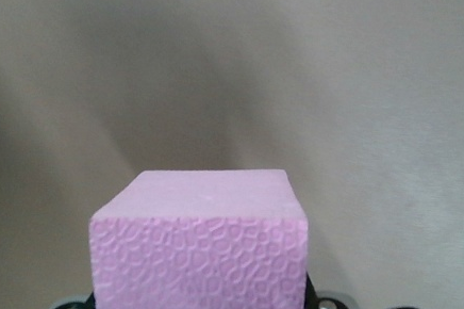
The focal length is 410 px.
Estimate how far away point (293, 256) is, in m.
0.107
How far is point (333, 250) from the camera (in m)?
0.250
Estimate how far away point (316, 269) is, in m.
0.252
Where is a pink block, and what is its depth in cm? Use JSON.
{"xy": [198, 251], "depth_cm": 10.8}
